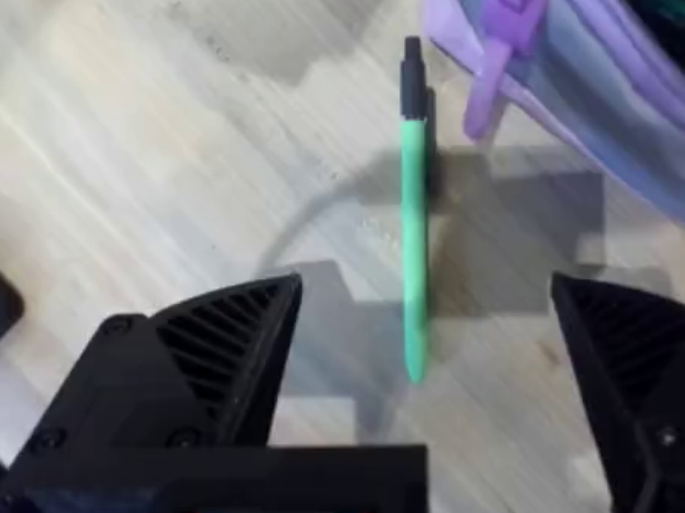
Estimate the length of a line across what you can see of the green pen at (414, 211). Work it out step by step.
Actual size ≈ 14.7 cm
Opposite edges: (414, 37), (414, 380)
Apparent size = 380 − 37 = 343 px
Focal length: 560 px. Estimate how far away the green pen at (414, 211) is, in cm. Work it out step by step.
Distance from the camera = focal length × actual size / apparent size = 560 × 14.7 / 343 = 24.0 cm
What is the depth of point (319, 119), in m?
0.242
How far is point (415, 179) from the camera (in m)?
0.233
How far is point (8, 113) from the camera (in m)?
0.254
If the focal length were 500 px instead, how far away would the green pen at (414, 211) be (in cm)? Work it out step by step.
Distance from the camera = focal length × actual size / apparent size = 500 × 14.7 / 343 = 21.4 cm
